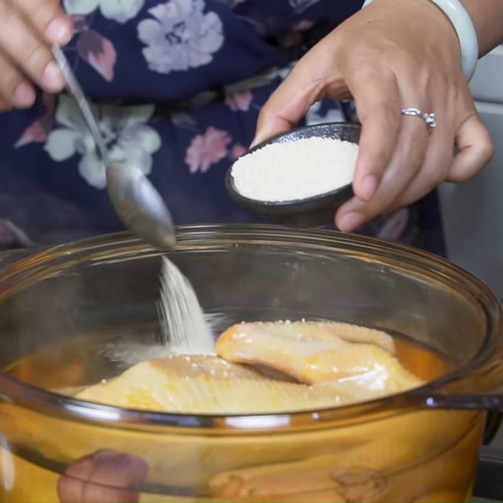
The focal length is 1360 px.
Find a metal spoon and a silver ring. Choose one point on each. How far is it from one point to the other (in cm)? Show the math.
Metal spoon: at (124, 179), depth ≈ 71.8 cm
Silver ring: at (421, 116), depth ≈ 76.6 cm
Offset across the image ≈ 16.7 cm
Depth offset = 76.6 - 71.8 = 4.8 cm
Straight-line distance = sqrt(offset across the image^2 + depth offset^2) = sqrt(16.7^2 + 4.8^2) = 17.4 cm
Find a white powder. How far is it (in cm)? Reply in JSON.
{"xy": [295, 169], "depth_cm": 72.4}
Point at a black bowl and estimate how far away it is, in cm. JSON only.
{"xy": [307, 205], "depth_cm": 70.1}
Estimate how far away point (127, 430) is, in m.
0.517
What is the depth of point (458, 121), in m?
0.802
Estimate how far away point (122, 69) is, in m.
0.891
